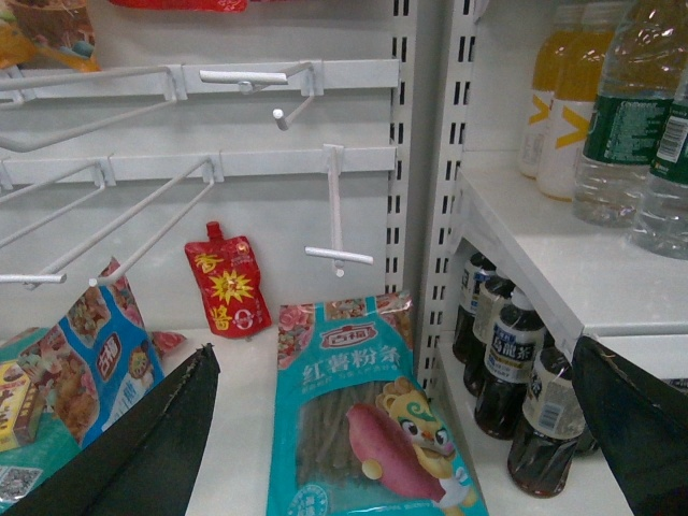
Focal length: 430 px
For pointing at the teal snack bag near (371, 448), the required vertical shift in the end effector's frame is down.
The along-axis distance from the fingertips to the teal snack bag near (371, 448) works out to 196 mm.
